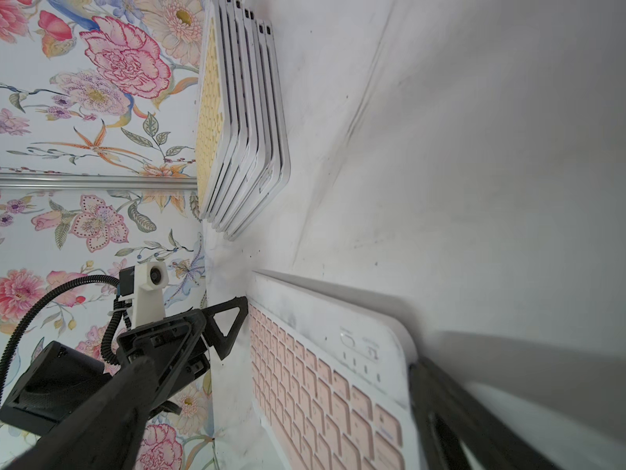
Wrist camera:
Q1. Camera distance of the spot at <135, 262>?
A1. 29.3 inches

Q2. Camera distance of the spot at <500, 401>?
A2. 3.4 inches

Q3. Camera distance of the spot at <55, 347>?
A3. 9.3 inches

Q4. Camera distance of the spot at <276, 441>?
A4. 8.7 inches

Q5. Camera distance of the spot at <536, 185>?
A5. 3.0 inches

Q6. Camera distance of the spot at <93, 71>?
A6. 16.2 inches

